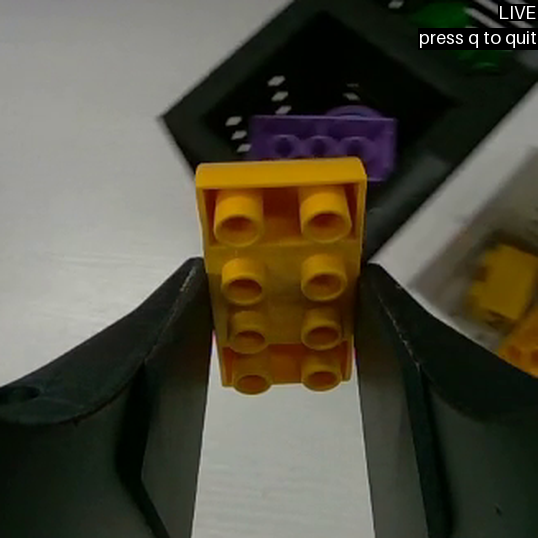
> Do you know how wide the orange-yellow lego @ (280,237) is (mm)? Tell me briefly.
Just about 30 mm.
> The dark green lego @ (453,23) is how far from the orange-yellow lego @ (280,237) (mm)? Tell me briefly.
About 261 mm apart.
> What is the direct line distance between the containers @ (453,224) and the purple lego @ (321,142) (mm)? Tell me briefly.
Close to 76 mm.
